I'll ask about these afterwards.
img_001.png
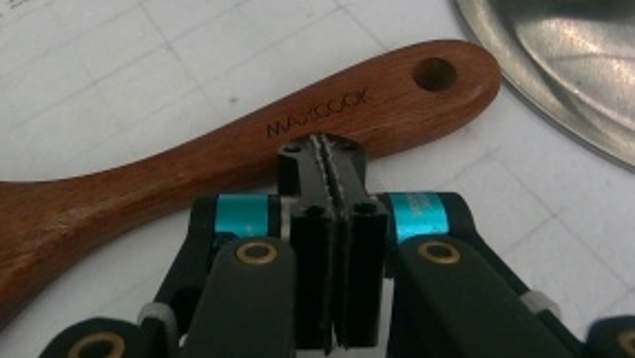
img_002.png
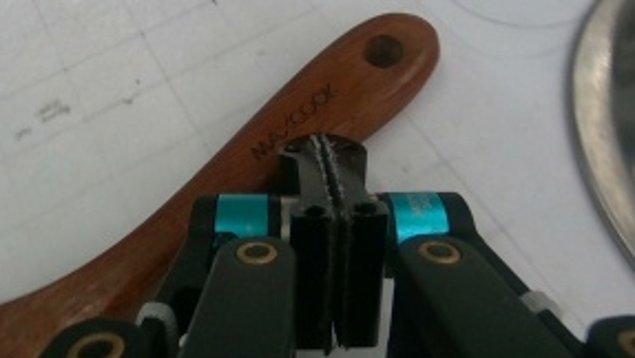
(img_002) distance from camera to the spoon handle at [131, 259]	90 mm
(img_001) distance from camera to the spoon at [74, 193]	105 mm
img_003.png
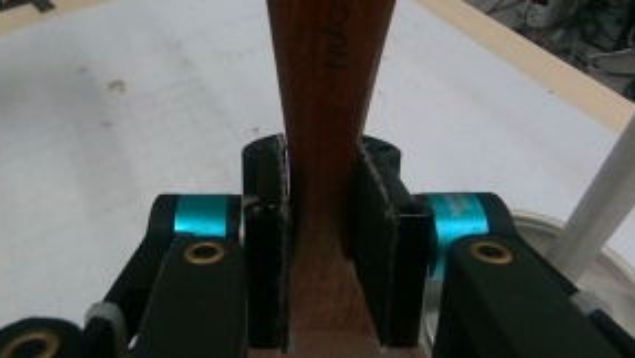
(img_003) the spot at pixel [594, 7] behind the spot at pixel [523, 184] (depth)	1218 mm
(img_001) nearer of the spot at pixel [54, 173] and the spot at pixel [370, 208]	The spot at pixel [370, 208]
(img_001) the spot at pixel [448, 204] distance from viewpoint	82 mm
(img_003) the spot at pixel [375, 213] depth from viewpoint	84 mm
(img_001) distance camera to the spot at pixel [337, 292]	78 mm
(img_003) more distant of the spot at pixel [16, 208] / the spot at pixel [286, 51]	The spot at pixel [16, 208]
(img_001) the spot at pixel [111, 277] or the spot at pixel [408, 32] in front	The spot at pixel [111, 277]
